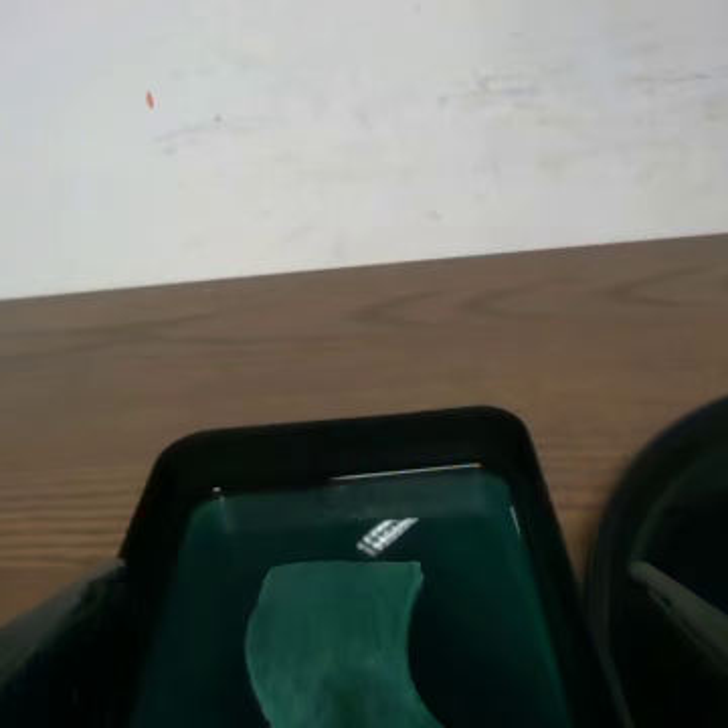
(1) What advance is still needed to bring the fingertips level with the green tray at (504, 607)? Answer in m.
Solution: 0.136
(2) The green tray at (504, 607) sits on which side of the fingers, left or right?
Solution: right
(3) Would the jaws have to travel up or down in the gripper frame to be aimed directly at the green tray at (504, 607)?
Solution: down
